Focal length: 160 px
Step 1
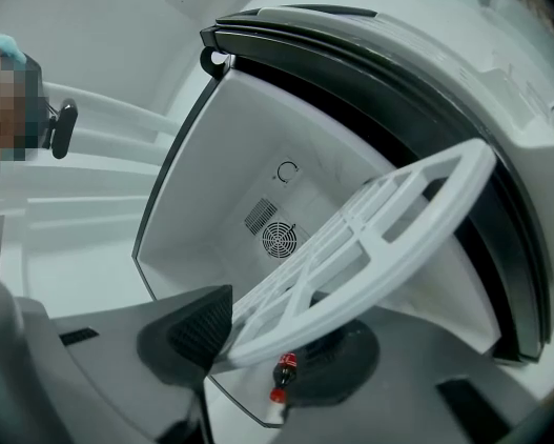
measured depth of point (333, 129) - 0.11 m
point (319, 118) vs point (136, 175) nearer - point (319, 118)
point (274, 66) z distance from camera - 0.10 m
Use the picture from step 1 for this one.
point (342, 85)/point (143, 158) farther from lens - point (143, 158)
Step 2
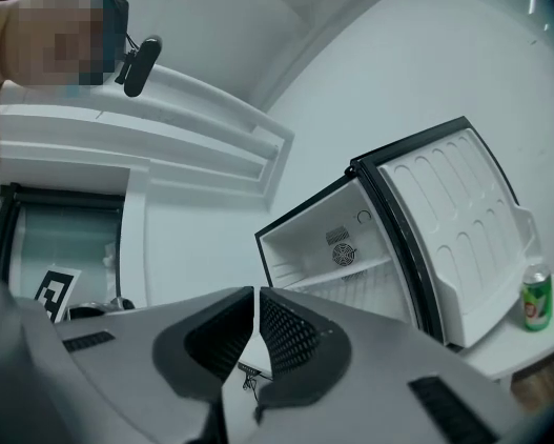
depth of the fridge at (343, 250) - 0.56 m
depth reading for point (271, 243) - 0.59 m
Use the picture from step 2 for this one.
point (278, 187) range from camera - 1.26 m
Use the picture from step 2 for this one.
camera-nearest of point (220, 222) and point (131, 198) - point (131, 198)
